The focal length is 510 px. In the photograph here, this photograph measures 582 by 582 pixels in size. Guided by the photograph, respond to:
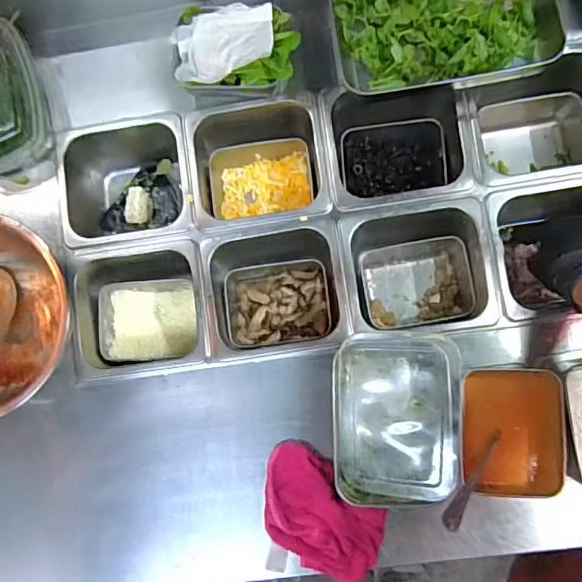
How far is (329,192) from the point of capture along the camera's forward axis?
656mm

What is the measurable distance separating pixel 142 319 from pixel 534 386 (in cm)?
51.1

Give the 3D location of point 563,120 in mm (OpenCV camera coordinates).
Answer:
(370, -226, 717)

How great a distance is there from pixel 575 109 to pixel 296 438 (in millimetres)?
571

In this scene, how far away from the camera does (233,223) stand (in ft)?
2.182

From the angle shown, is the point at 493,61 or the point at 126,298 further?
the point at 126,298

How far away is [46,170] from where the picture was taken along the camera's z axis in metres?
0.696

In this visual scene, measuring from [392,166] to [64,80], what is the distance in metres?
0.463

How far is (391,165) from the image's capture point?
727 mm

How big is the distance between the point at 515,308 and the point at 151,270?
0.494 m

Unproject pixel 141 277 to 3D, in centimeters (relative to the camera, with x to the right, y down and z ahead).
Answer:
(-21.5, -1.6, 74.3)

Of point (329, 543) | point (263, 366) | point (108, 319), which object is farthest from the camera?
point (108, 319)

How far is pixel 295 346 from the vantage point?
0.627 m

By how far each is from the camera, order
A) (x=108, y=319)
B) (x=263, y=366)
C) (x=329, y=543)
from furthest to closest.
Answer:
(x=108, y=319) → (x=263, y=366) → (x=329, y=543)

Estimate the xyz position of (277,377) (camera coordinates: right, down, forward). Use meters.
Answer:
(-0.016, 0.107, 0.615)

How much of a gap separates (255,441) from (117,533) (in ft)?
0.688

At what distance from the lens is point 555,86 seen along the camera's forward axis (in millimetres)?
691

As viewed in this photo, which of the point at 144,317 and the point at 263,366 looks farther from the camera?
the point at 144,317

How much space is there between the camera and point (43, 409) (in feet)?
2.070

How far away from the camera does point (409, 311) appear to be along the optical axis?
700 mm

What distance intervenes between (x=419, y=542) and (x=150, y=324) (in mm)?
457

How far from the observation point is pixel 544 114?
0.727 m

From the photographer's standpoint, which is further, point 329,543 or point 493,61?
point 493,61
